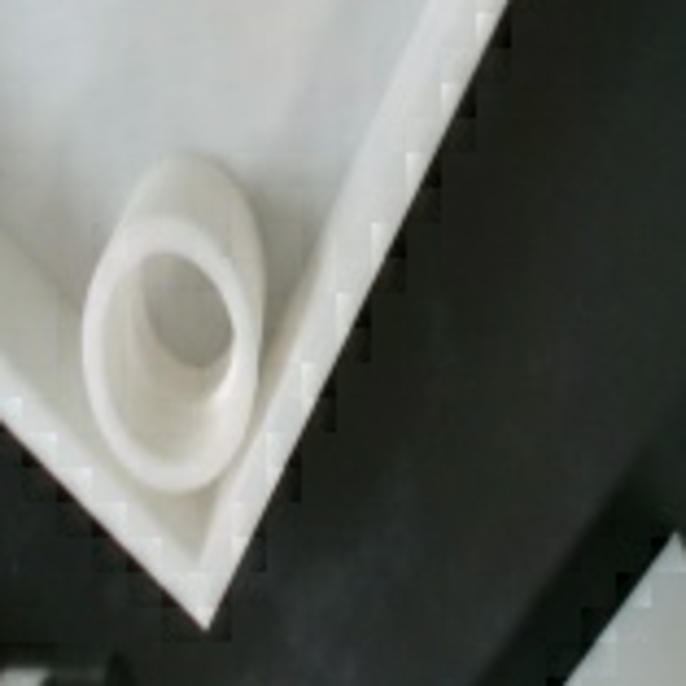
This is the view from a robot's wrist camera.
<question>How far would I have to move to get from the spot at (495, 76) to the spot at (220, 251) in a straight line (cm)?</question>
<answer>I get 6.5 centimetres.</answer>
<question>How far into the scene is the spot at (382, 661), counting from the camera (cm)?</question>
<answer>18.5 centimetres.</answer>
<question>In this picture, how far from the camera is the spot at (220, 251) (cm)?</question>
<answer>Roughly 13.2 centimetres from the viewpoint.</answer>
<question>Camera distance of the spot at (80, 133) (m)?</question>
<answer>The spot at (80, 133) sits about 0.151 metres away.</answer>
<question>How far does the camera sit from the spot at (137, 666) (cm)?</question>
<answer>Maybe 18.2 centimetres.</answer>
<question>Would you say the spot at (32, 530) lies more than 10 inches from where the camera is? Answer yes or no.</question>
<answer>no</answer>
